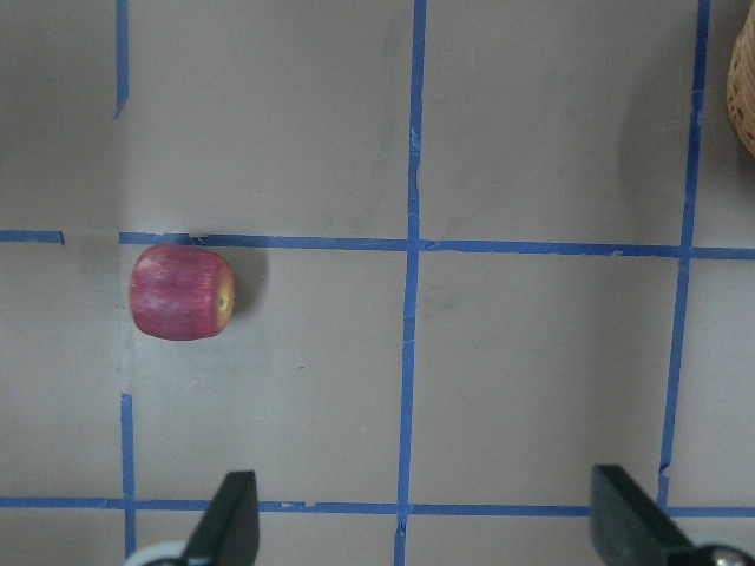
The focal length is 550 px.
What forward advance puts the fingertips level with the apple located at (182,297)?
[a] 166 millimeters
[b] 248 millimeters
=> b
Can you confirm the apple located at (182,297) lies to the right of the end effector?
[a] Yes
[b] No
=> b
